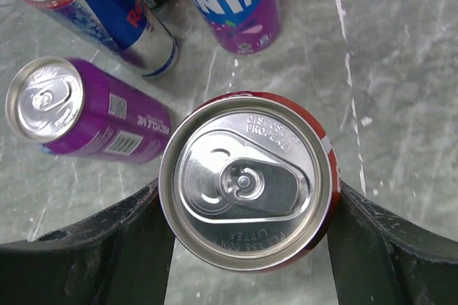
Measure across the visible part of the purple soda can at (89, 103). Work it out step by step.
Actual size ≈ 6.0 cm
Endpoints: (83, 157), (94, 66)
Apparent size = sqrt((94 - 83)^2 + (157 - 66)^2) = 92 px
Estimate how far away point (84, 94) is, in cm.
18.4
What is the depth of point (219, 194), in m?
0.104
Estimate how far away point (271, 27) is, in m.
0.264
